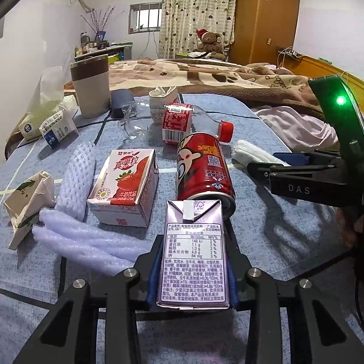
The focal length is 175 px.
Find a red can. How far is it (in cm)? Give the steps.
Position in the image: (205, 171)
Endpoints: (177, 176), (230, 176)
Span in pixels = 230 − 177 = 53 px
Physical span ≈ 4.5 cm
Depth = focal length × physical span ÷ span in pixels = 175 × 4.5 ÷ 53 = 14.9 cm
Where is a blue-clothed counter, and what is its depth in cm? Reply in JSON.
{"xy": [281, 222], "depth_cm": 16.5}
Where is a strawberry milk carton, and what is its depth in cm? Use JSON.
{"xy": [126, 185], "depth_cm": 14.0}
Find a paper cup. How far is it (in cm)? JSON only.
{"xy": [164, 100], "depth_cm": 20.9}
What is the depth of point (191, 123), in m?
0.21
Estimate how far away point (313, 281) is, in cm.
12.1
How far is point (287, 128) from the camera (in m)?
0.55
